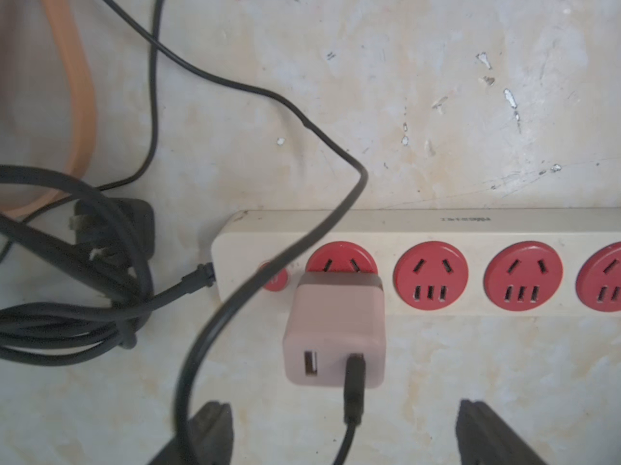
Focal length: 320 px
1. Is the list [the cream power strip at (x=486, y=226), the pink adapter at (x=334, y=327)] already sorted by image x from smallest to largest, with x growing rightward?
No.
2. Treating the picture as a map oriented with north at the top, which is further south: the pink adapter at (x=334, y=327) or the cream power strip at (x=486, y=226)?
The pink adapter.
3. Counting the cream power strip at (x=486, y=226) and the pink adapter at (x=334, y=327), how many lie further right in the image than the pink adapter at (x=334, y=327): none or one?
One.
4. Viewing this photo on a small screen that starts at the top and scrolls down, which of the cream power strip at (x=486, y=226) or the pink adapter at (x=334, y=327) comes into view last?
The pink adapter.
